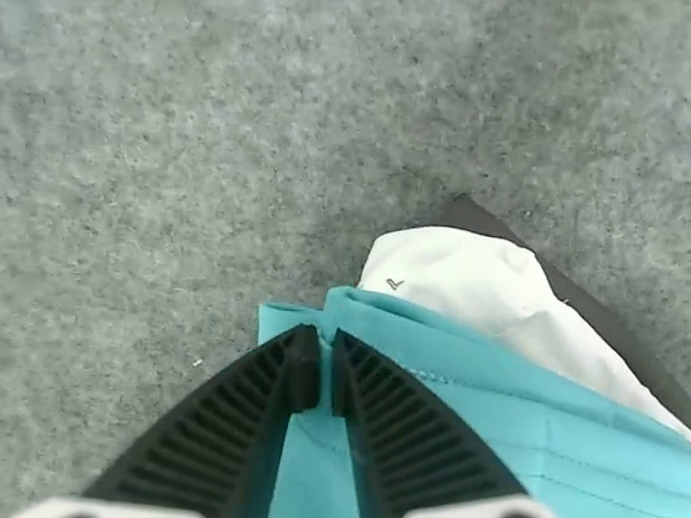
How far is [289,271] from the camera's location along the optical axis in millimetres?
183

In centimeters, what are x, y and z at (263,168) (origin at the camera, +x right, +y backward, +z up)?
(-2.7, -17.7, 2.9)

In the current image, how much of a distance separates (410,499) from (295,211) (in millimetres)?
115

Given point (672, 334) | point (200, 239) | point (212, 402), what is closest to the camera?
point (212, 402)

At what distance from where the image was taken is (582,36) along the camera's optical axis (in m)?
0.184

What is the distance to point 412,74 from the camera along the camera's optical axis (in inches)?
7.03

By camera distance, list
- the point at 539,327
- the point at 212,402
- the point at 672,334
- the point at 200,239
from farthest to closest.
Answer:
1. the point at 672,334
2. the point at 200,239
3. the point at 539,327
4. the point at 212,402

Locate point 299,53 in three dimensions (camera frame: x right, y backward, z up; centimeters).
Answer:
(-1.5, -17.3, 6.5)

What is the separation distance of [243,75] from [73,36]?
50 mm

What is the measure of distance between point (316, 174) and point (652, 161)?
12.1cm

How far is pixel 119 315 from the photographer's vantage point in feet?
0.585

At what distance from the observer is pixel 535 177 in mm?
190

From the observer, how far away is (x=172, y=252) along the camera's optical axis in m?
0.178

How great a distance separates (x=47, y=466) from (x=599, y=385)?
0.584 ft

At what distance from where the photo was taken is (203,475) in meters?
0.085

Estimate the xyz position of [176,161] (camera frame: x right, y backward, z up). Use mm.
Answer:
(-53, -173, 31)

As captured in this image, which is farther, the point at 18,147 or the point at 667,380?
the point at 667,380

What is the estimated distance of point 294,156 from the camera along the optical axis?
178mm

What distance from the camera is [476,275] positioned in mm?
155

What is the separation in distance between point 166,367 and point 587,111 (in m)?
0.168

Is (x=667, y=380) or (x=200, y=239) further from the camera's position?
(x=667, y=380)

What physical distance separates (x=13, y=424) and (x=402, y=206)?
0.478 ft

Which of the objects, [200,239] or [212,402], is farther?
[200,239]
